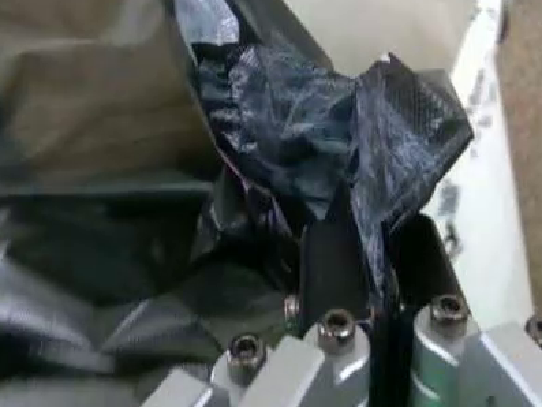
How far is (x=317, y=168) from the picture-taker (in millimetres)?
121

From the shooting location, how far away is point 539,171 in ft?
1.352

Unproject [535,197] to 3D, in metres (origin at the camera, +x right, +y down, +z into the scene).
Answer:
(0.256, -0.005, 0.403)

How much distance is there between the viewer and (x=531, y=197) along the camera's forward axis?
40.6 cm

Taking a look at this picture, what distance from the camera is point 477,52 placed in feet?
0.512

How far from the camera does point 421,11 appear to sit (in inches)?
11.49

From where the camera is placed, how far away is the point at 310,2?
0.345 meters

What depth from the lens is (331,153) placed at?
11.7cm

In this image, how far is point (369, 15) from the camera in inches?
13.01

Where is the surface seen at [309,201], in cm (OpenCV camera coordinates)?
(1.1, -0.1, 12.4)

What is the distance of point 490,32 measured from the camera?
15.8 centimetres
